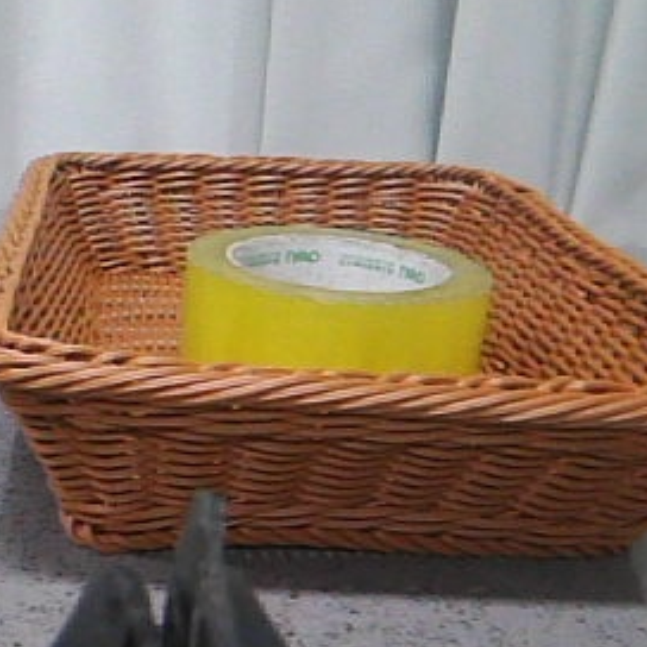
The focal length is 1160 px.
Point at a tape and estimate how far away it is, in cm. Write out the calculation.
Pixel: (279, 296)
Endpoints: (186, 290), (488, 308)
Span in the image = √((488 - 186)² + (308 - 290)²) = 303 px
True span ≈ 10.4 cm
Distance from the camera = focal length · true span / span in the image = 1160 · 10.4 / 303 = 39.8 cm
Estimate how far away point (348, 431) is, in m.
0.305
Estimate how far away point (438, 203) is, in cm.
60.7
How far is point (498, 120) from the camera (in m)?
0.756
